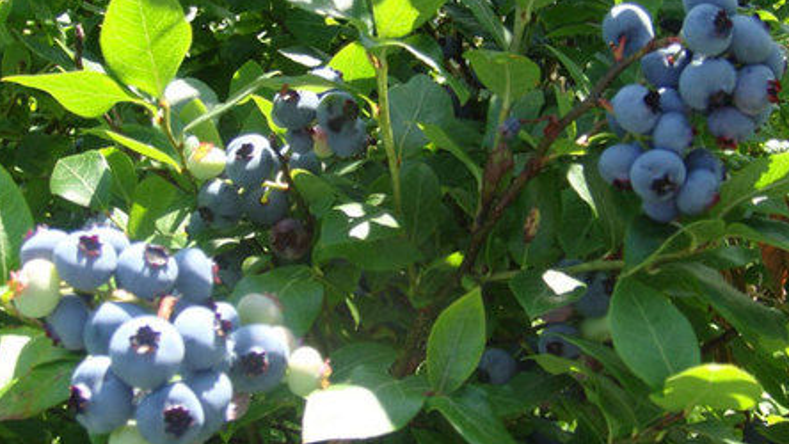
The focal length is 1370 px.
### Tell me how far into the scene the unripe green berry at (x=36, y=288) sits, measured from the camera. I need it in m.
~0.277 m

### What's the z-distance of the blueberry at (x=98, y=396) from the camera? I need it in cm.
~26.8 cm

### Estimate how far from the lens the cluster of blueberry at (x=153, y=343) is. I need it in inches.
~10.4 in

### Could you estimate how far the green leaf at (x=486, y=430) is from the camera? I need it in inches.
~11.3 in

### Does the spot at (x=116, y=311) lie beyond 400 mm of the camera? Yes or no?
No

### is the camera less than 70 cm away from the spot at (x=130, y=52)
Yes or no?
Yes

